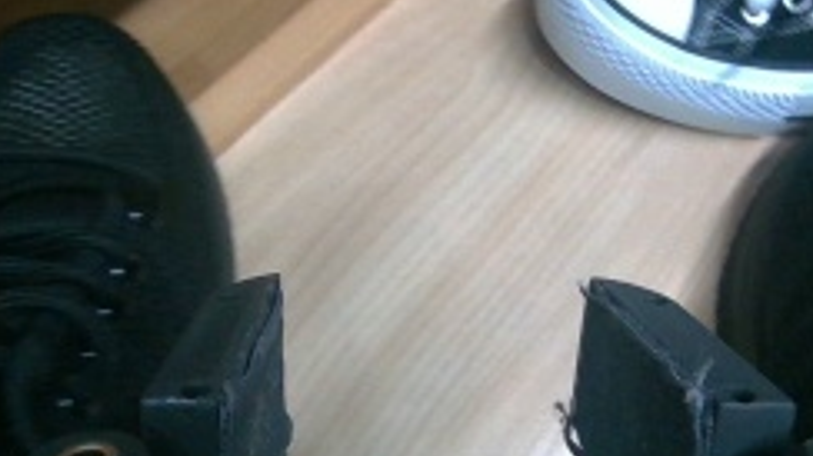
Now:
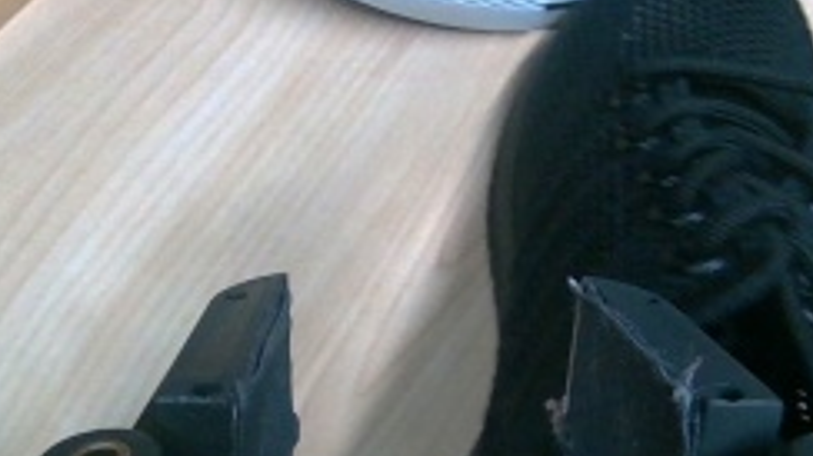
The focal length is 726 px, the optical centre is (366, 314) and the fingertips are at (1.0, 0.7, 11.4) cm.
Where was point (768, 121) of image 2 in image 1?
out of view
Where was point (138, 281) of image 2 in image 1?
[404, 328]
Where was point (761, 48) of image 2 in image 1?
out of view
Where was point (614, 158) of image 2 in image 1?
out of view
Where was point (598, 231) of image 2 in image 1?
out of view
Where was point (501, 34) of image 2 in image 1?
[736, 138]
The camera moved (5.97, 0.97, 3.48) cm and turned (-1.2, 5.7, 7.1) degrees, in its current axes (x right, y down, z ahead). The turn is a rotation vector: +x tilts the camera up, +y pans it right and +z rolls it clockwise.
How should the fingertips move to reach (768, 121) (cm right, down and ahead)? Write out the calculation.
Match in image 1: out of view, so can't triangulate
Depth by eye ~ 17.4 cm
Right of the camera = (x - centre x) * depth / focal length = (768 - 366) * 17.4 / 726 = 9.6 cm
Down from the camera = (y - centre y) * depth / focal length = (121 - 314) * 17.4 / 726 = -4.6 cm
Offset = (right, down, depth) - fingertips = (9.6, -4.6, 17.4) - (1.0, 0.7, 11.4) = (8.6, -5.3, 6.0) cm
Between the fingers? no
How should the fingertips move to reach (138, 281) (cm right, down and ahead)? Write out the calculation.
Match in image 1: (404, 328)
Lens distortion: small
Corrected for the turn = (404, 328) rotated by (1.2, -5.7, -7.1) degrees = (332, 312)
Disparity in x = 332 - 138 = 194 px
Pixels from centre = 332 - 366 = -34 px
Depth = (focal length * move right - pixels from centre * move ahead) / disparity = (726 * 5.97 - (-34) * 3.48) / 194 = (4334.22 - (-118.32)) / 194 = 4452.54 / 194 = 23.0 cm
Right of the camera = (x - centre x) * depth / focal length = (138 - 366) * 23.0 / 726 = -7.2 cm
Down from the camera = (y - centre y) * depth / focal length = (281 - 314) * 23.0 / 726 = -1.0 cm
Offset = (right, down, depth) - fingertips = (-7.2, -1.0, 23.0) - (1.0, 0.7, 11.4) = (-8.2, -1.7, 11.6) cm
Between the fingers? no
